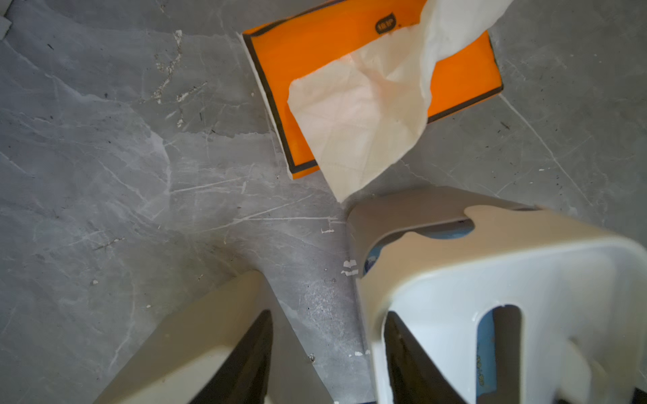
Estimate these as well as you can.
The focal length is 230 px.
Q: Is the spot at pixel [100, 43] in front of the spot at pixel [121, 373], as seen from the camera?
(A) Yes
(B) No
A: (B)
